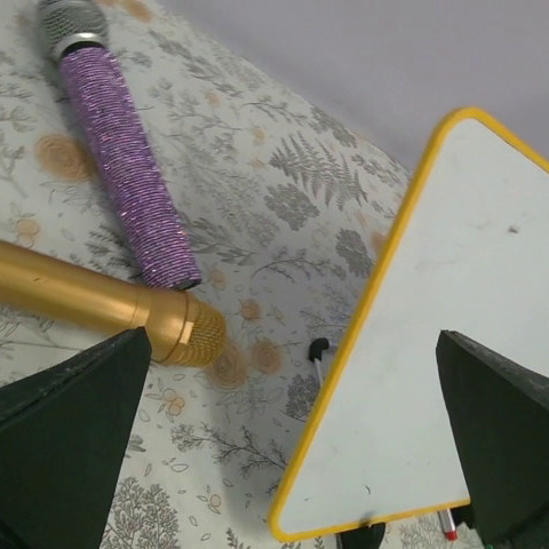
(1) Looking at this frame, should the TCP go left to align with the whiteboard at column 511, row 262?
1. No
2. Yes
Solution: 1. No
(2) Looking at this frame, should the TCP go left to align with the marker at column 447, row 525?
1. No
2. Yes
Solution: 1. No
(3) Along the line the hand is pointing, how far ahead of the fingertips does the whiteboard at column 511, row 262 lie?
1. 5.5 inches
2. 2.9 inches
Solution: 1. 5.5 inches
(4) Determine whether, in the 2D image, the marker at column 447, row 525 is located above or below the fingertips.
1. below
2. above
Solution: 1. below
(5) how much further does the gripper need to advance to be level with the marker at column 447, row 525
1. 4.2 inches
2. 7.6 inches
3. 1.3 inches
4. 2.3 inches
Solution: 3. 1.3 inches
